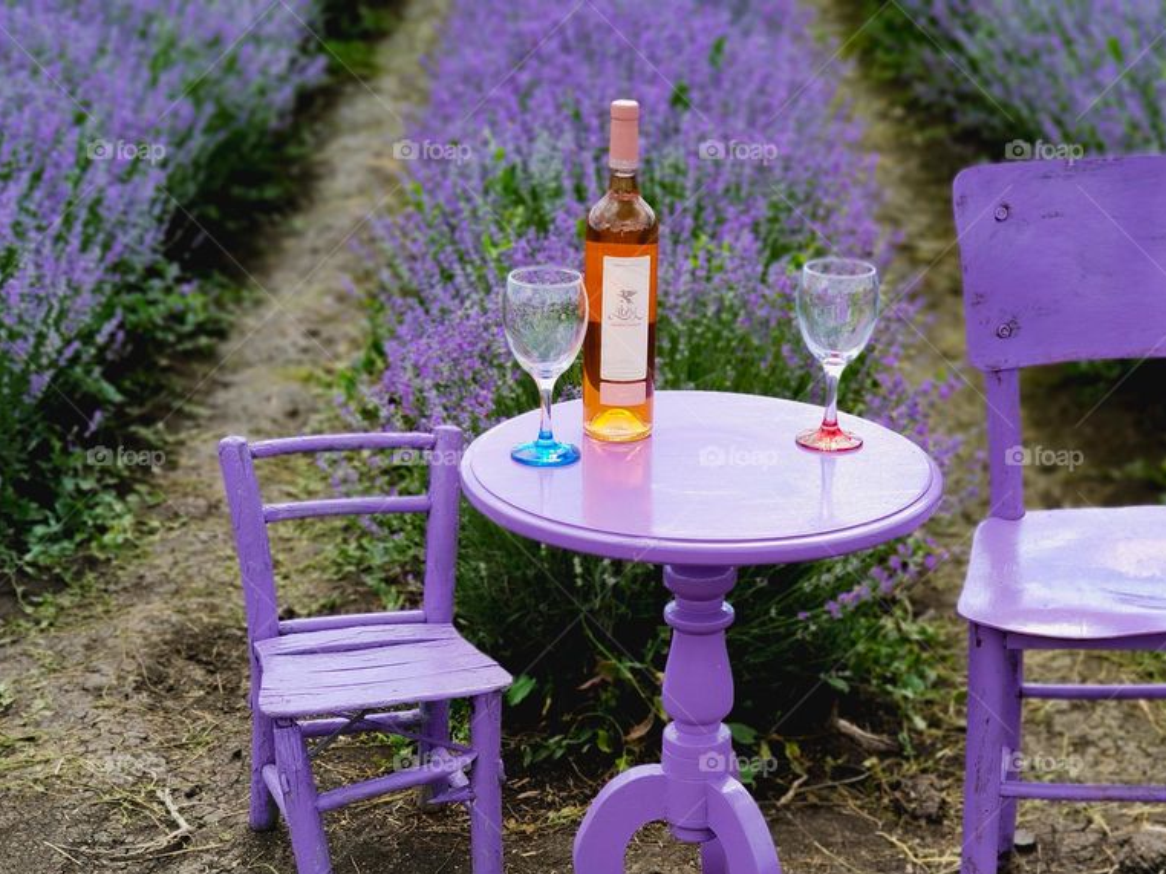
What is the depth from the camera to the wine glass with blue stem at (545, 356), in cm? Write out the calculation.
Edge pixels: (545, 264), (545, 467)
Physical size across the view: about 27.5 cm
Size in the image = 467 - 264 = 203 px
Focal length: about 1590 px
Distance = focal length * physical size / size in the image = 1590 * 27.5 / 203 = 215.4 cm
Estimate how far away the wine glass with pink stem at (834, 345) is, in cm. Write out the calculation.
Edge pixels: (839, 256), (829, 453)
Physical size across the view: about 27.2 cm
Size in the image = sqrt((839 - 829)^2 + (453 - 256)^2) = 197 px
Distance = focal length * physical size / size in the image = 1590 * 27.2 / 197 = 219.5 cm
